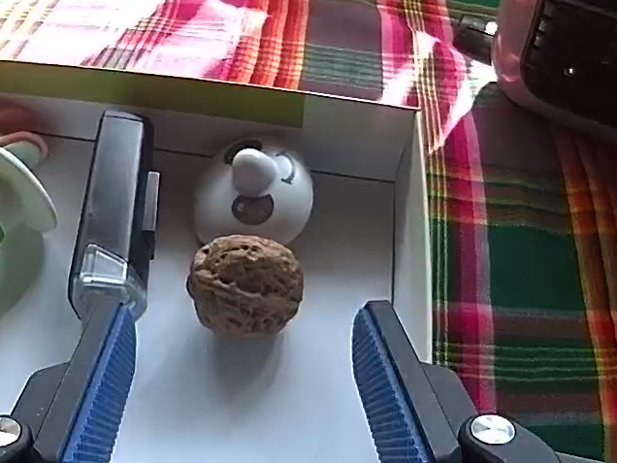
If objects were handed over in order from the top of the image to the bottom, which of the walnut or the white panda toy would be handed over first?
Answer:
The white panda toy.
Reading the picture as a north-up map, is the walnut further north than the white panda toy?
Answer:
No.
